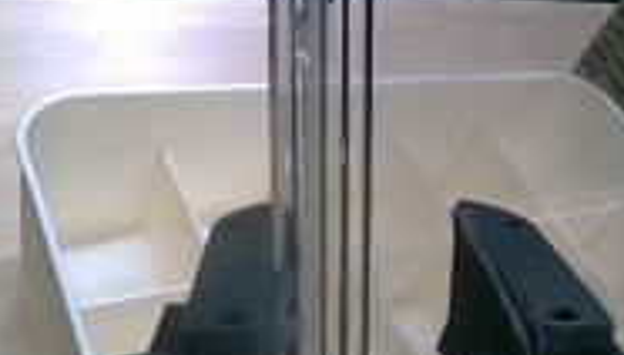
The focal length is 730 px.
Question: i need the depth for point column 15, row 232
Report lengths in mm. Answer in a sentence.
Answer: It's 292 millimeters away.

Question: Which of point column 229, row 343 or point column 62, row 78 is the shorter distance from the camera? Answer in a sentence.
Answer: I'd say point column 229, row 343.

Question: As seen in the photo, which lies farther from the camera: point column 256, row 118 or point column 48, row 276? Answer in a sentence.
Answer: I'd go with point column 256, row 118.

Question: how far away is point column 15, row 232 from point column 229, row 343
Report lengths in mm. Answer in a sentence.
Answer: My estimate is 243 millimeters.

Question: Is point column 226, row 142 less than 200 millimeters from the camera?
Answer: nope

